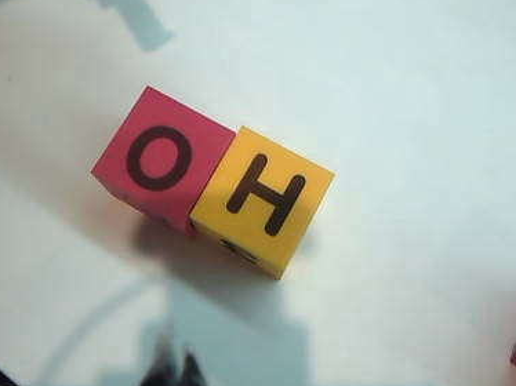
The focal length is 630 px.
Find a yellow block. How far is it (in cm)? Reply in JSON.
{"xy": [264, 193], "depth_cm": 28.7}
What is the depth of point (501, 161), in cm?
34.2
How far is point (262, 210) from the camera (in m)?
0.284
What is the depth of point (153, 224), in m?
0.335
